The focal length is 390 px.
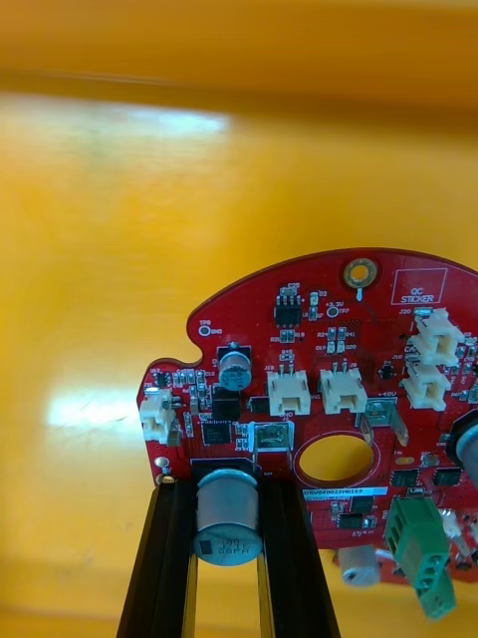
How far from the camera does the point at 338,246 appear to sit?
0.434 ft

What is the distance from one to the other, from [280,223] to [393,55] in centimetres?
5.7

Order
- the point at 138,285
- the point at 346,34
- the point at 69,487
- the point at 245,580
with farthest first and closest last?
the point at 245,580
the point at 69,487
the point at 138,285
the point at 346,34

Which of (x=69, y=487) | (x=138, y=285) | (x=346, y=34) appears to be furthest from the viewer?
(x=69, y=487)

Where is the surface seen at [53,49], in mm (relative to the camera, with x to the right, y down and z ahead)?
(-52, -77, 114)

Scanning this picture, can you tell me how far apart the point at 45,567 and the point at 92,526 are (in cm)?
4.4

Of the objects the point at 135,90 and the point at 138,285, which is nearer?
the point at 135,90

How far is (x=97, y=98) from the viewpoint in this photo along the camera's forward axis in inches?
4.67

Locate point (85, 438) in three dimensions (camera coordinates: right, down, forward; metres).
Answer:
(-0.063, 0.056, 0.169)

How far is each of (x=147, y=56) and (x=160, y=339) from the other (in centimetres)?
9.3

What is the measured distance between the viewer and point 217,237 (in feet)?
0.436

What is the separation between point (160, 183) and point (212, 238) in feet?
0.080

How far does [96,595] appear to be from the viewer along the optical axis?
21.1cm

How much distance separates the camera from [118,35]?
113 mm

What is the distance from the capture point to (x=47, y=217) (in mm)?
133

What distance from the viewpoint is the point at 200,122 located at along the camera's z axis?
4.72 inches

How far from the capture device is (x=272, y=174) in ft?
0.409

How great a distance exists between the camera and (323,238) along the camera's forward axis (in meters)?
0.131

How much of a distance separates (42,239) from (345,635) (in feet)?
0.832

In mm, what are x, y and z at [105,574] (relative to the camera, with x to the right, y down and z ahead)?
(-66, 140, 204)

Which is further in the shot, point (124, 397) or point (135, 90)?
point (124, 397)

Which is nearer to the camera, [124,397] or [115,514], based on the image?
[124,397]

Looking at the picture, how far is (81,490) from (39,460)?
0.024 metres
